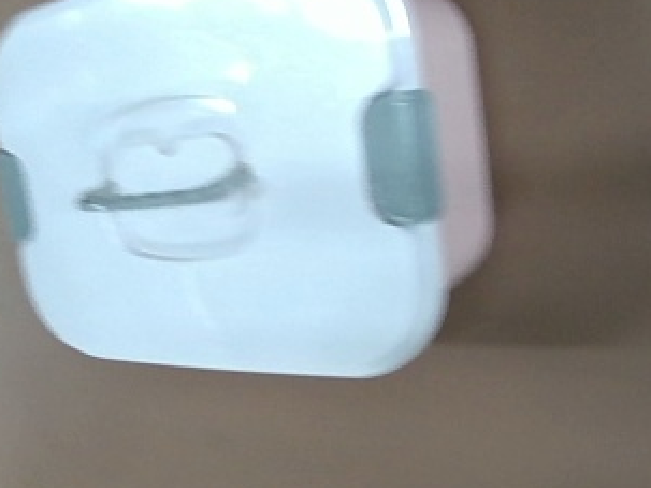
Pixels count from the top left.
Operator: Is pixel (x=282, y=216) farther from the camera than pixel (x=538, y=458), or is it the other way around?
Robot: pixel (x=538, y=458)
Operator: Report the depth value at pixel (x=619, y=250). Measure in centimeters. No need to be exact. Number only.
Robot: 52
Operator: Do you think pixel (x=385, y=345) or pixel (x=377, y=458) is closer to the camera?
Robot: pixel (x=385, y=345)
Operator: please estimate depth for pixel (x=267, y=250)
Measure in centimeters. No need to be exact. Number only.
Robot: 48
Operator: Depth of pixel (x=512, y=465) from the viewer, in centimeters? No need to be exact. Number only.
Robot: 59
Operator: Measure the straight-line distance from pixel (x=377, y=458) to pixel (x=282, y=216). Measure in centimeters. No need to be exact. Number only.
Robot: 27
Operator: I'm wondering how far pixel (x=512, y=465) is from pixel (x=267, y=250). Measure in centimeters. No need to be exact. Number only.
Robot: 25
